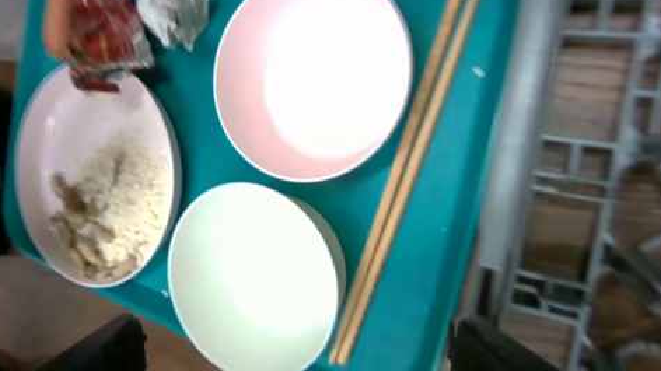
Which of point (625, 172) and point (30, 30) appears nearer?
point (625, 172)

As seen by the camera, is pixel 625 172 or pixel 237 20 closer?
pixel 625 172

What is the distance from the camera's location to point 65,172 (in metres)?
0.393

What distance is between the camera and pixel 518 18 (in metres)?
0.164

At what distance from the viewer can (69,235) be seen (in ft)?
1.242

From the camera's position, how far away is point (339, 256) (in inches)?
10.60

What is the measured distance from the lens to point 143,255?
34.9 cm

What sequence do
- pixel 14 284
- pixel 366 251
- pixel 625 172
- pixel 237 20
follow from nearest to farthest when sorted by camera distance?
1. pixel 625 172
2. pixel 237 20
3. pixel 366 251
4. pixel 14 284

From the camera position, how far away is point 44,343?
417mm

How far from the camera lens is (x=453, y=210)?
10.62 inches

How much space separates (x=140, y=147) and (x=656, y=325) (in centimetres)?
34.6

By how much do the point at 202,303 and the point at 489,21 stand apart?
0.248 metres

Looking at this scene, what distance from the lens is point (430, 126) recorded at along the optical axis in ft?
0.886

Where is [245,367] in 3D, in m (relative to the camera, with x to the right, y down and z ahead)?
(-0.053, 0.113, 0.282)

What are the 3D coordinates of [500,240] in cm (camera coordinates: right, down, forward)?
(6.0, 1.9, 16.8)

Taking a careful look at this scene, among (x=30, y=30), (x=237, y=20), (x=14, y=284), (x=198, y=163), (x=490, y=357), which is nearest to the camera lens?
(x=490, y=357)

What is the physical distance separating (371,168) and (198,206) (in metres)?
0.112

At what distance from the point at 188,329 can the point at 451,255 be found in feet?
0.562

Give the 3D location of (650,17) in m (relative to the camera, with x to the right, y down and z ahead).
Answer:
(0.147, -0.078, 0.218)

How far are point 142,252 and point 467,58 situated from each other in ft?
0.897

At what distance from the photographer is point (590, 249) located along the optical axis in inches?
9.53

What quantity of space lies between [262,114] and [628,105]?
0.644 ft

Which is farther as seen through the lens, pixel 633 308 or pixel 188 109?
pixel 188 109
